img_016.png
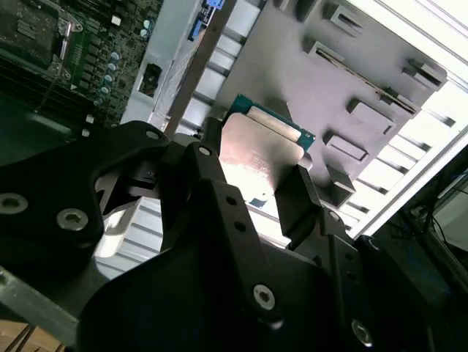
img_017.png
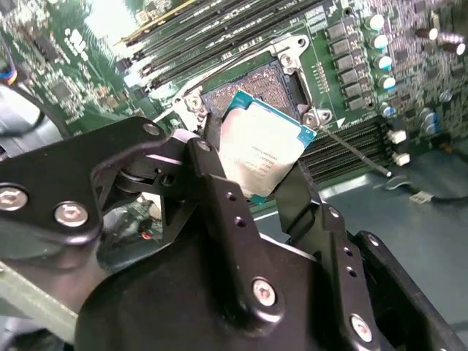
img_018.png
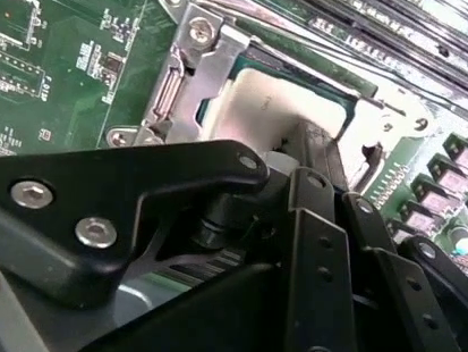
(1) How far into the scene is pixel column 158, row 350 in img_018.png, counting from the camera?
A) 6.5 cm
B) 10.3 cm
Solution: A)
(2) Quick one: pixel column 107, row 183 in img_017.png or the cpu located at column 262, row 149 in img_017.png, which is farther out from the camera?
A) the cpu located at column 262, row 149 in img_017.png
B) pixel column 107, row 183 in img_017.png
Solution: A)
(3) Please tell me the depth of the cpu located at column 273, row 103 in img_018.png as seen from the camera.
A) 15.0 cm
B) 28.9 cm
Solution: A)
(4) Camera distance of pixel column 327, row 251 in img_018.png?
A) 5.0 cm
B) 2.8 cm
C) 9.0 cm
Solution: C)
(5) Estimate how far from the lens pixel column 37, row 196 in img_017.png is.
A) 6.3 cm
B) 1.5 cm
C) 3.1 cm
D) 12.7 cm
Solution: A)
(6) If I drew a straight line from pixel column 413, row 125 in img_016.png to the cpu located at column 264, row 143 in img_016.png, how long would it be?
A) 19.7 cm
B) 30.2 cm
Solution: B)
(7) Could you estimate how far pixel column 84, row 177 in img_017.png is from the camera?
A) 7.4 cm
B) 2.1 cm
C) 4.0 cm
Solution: A)
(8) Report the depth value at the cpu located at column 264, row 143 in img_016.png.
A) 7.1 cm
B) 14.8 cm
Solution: B)
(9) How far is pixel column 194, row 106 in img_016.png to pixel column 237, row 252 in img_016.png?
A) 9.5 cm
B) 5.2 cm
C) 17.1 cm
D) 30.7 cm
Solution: D)
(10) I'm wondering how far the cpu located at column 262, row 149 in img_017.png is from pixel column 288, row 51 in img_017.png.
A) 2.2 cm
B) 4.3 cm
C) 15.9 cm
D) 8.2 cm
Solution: D)
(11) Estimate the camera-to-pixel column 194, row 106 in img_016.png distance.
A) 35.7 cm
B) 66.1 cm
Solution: A)
